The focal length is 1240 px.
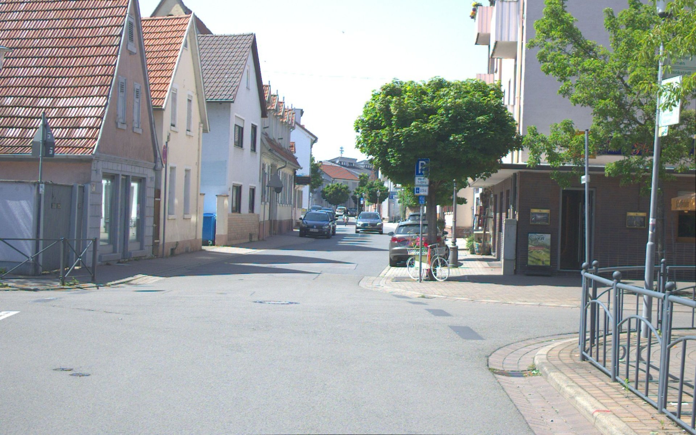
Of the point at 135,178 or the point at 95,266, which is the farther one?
the point at 135,178

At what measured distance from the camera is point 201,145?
42.4 m

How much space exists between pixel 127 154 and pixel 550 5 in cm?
1184

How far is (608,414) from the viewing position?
9.55m

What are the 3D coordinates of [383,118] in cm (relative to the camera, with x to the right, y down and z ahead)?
(94, -237, 3125)

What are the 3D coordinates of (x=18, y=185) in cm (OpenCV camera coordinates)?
(-704, -60, 2672)

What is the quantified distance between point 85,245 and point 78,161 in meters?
2.51

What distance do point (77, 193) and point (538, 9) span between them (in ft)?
42.5

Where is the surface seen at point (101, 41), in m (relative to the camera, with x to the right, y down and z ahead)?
(-6.49, -4.54, 33.04)

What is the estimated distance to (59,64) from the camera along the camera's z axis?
108 ft

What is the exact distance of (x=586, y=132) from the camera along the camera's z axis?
2766cm

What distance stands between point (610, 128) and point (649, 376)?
17.6m

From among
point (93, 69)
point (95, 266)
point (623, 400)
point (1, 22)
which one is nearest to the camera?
point (623, 400)

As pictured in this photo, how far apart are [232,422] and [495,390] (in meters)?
3.04

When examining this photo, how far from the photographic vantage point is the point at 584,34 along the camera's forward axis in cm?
2796

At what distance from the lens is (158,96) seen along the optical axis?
3597 centimetres

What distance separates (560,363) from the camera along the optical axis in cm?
1345

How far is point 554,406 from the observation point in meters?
11.0

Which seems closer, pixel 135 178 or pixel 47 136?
pixel 47 136

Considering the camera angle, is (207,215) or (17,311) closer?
(17,311)

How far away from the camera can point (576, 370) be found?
1264 cm

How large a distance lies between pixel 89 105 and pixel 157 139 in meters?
4.64

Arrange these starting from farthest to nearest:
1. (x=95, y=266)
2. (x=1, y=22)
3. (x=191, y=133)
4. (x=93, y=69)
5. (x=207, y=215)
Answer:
(x=207, y=215), (x=191, y=133), (x=1, y=22), (x=93, y=69), (x=95, y=266)
